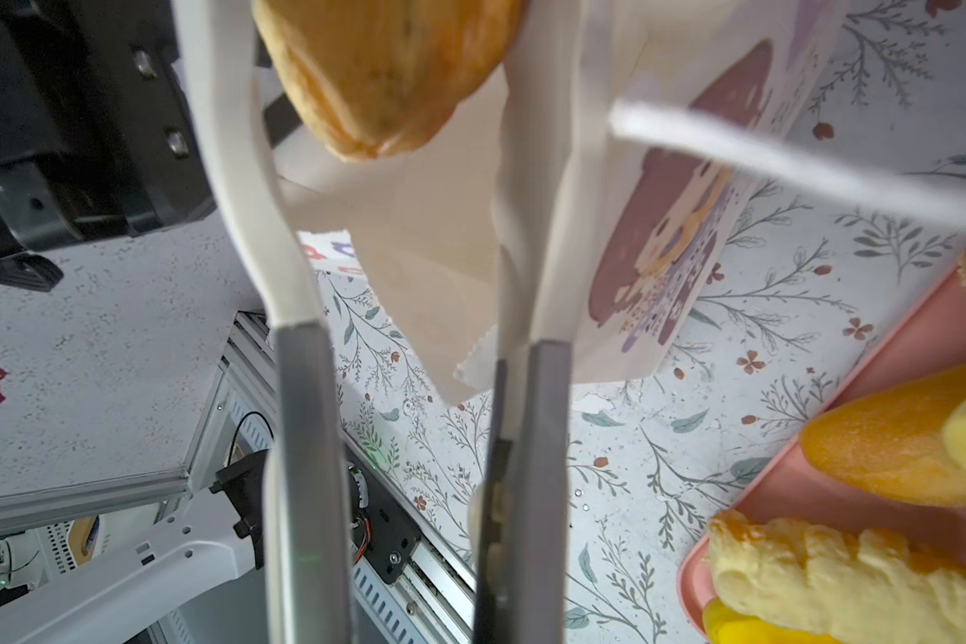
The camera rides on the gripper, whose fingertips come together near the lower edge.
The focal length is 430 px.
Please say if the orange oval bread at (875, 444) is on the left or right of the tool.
right
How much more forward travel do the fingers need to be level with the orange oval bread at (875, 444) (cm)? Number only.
11.5
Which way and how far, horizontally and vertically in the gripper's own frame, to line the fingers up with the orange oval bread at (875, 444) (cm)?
23.7 to the right, 4.3 down
